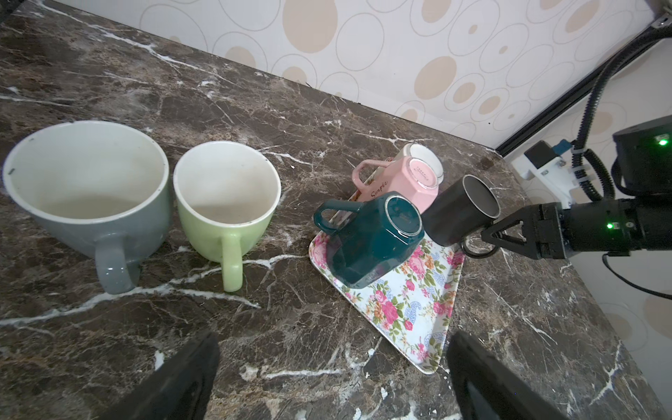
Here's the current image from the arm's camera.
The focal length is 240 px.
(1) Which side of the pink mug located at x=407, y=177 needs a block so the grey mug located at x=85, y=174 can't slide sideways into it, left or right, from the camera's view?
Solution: Left
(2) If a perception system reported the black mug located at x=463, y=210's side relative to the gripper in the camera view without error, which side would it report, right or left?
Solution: Right
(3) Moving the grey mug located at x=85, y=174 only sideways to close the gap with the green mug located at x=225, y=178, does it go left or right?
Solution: Right
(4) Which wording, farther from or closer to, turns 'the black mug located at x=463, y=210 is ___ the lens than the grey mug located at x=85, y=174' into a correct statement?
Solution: Farther from
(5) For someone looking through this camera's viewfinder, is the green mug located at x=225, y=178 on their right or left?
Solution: Left
